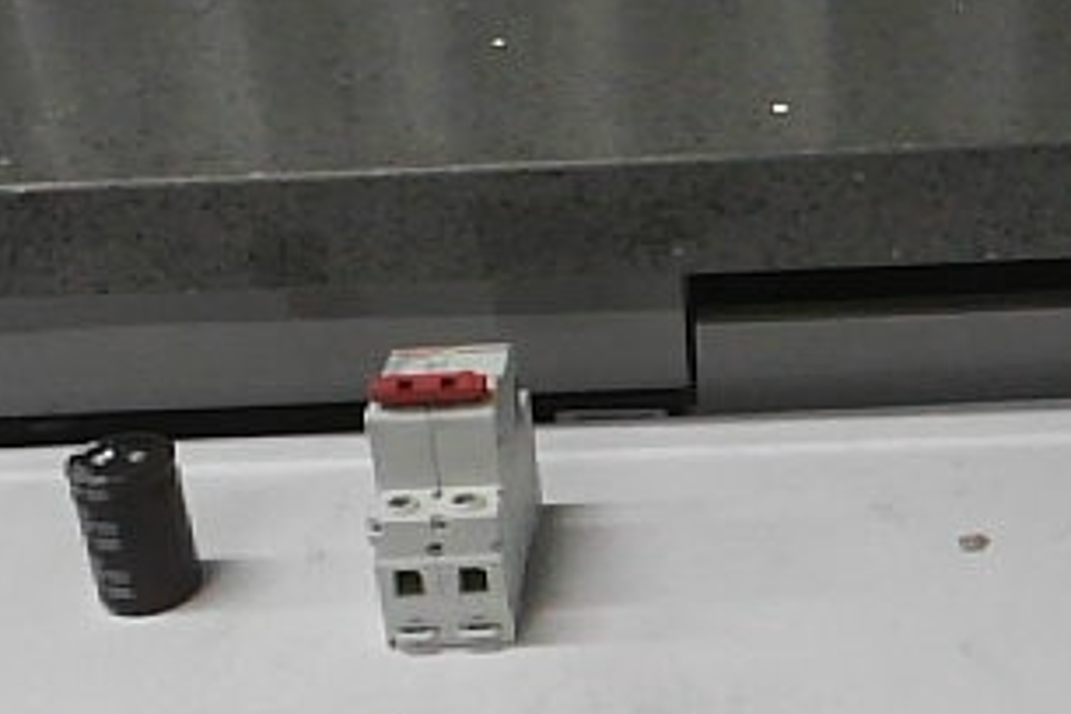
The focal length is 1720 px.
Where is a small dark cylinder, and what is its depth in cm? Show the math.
Position in the image: (127, 495)
Edge pixels: (115, 435), (153, 613)
Size in pixels = √((153 - 115)² + (613 - 435)²) = 182 px
Physical size ≈ 5.2 cm
Depth = focal length · physical size / size in pixels = 1720 · 5.2 / 182 = 49.1 cm
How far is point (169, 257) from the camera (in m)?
0.549
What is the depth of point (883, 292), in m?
0.576
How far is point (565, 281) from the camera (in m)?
0.556
